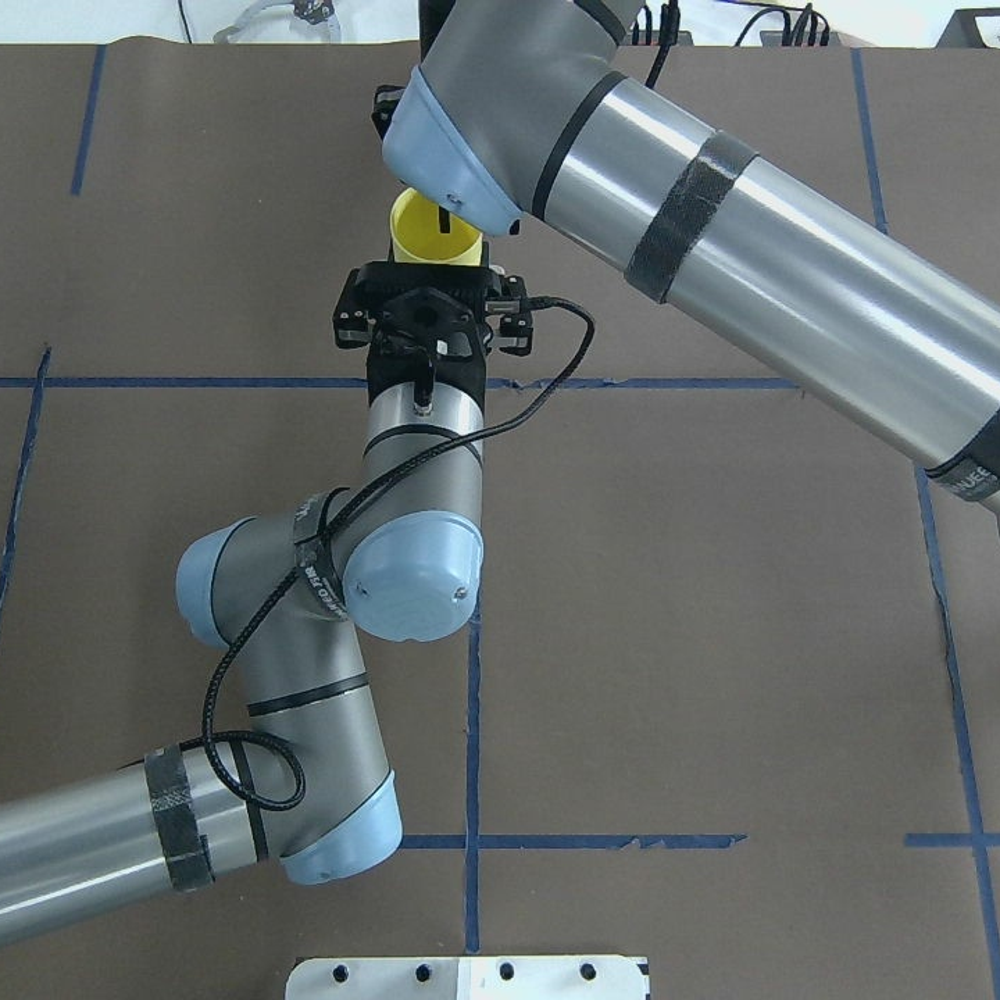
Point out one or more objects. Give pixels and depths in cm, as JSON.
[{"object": "yellow plastic cup", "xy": [418, 238], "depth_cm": 73.9}]
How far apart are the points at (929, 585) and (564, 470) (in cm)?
32.7
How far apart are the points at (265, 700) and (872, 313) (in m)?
0.393
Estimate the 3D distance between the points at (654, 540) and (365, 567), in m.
0.381
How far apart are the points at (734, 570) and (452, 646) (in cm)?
25.0
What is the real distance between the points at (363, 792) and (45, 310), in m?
0.611
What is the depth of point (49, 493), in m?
0.856
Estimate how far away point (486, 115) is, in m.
0.432
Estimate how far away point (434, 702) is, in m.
0.793
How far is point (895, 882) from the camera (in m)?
0.751
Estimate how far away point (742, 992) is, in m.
0.721
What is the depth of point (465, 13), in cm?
43.5
